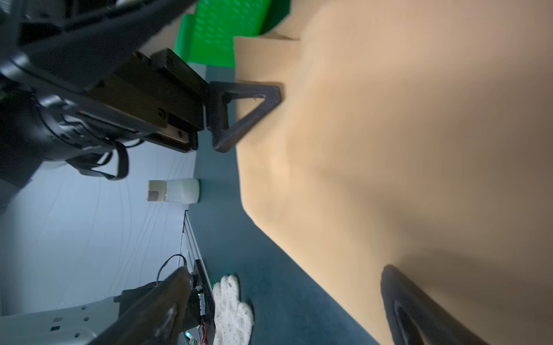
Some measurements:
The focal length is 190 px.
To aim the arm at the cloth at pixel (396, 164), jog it 61 mm to the right and 42 mm up.
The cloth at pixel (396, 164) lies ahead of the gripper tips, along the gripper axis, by 30 mm.
